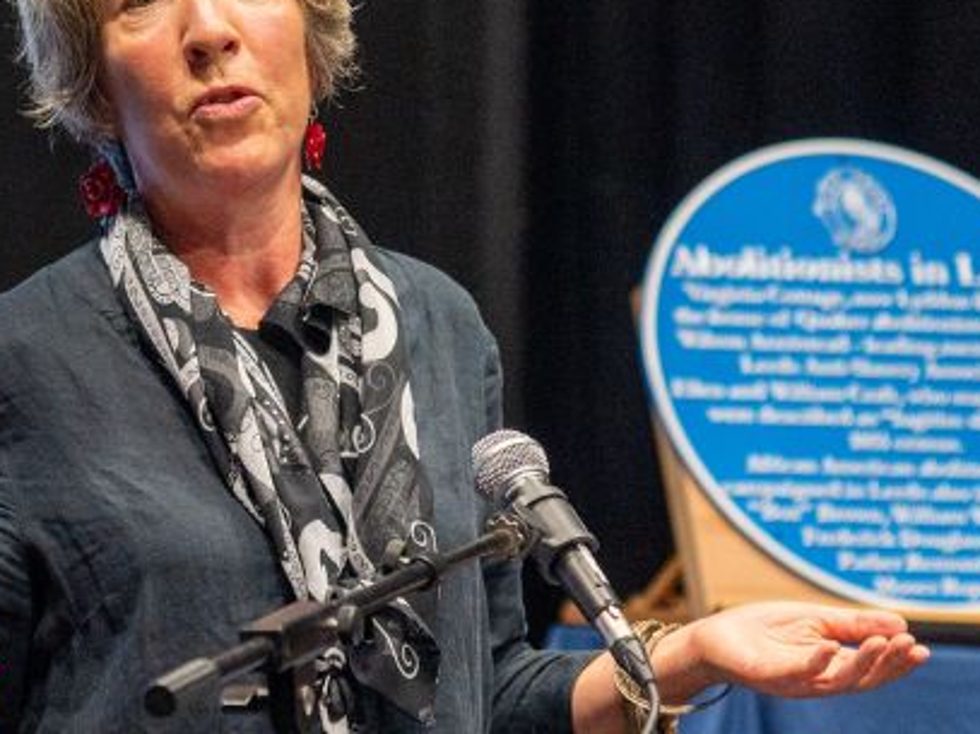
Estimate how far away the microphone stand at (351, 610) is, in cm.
401.2
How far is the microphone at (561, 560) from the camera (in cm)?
409.3
